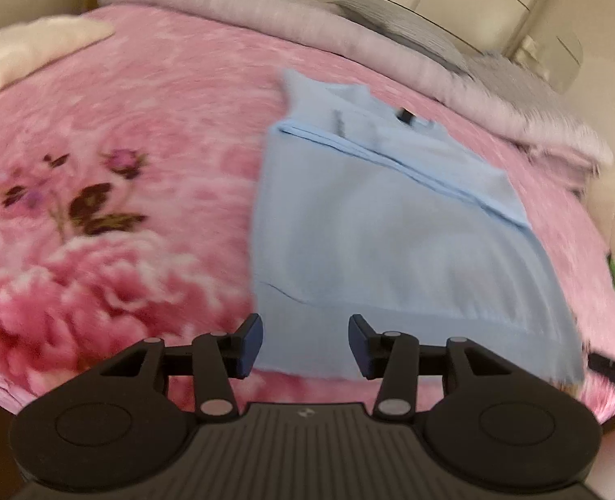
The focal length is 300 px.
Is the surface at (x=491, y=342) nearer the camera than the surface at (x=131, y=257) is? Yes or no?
No
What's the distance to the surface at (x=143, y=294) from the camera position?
163 millimeters.
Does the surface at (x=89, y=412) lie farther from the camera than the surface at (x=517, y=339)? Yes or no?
No
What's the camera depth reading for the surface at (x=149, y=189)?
It's roughly 216 millimeters from the lens.
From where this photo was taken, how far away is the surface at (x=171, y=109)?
304 millimeters.
